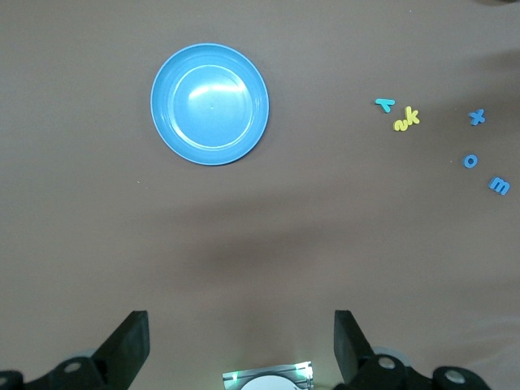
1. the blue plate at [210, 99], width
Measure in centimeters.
19.6
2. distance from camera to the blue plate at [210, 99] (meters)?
0.540
